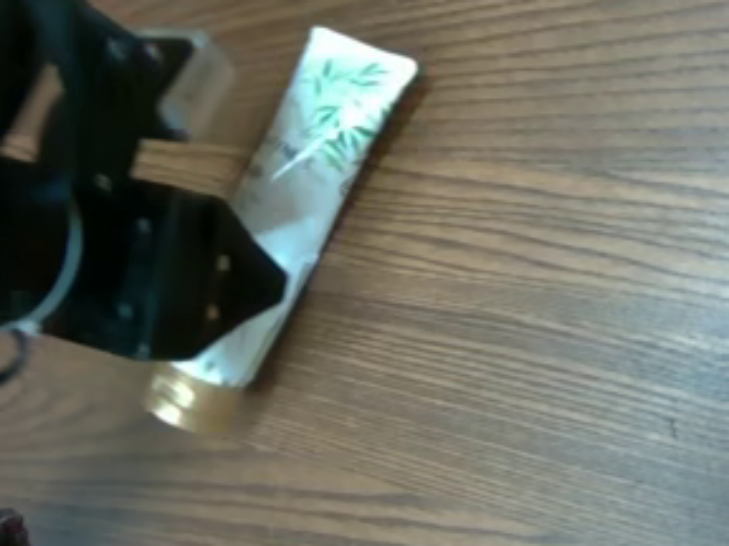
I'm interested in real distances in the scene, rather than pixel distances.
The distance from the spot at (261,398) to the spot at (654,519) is 21 centimeters.
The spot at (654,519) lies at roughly 34 centimeters from the camera.
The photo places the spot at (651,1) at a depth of 35 centimeters.
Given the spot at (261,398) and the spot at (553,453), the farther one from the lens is the spot at (261,398).
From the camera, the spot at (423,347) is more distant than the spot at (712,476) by 7 centimeters.
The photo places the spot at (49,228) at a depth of 28 centimeters.
